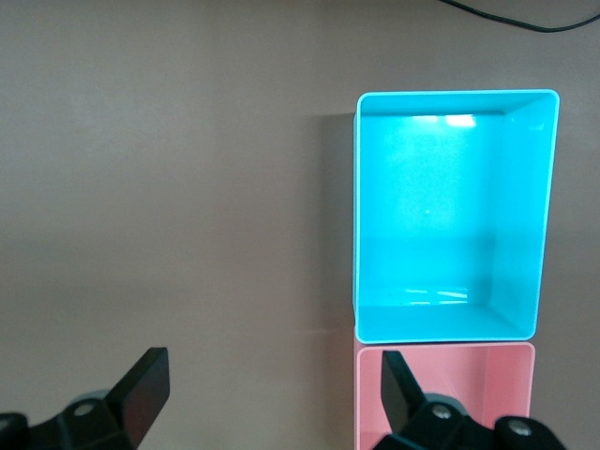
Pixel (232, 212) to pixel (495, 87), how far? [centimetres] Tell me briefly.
Around 43 cm, point to point.
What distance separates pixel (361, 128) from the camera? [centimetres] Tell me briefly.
It's 53 cm away.
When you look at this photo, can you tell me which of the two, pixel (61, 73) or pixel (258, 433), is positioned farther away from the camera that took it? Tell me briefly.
The farther one is pixel (258, 433).
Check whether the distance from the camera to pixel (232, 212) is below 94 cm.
Yes
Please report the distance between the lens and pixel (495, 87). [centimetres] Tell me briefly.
The camera is 52 cm from pixel (495, 87).
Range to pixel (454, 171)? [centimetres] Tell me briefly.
Depth: 54 cm.
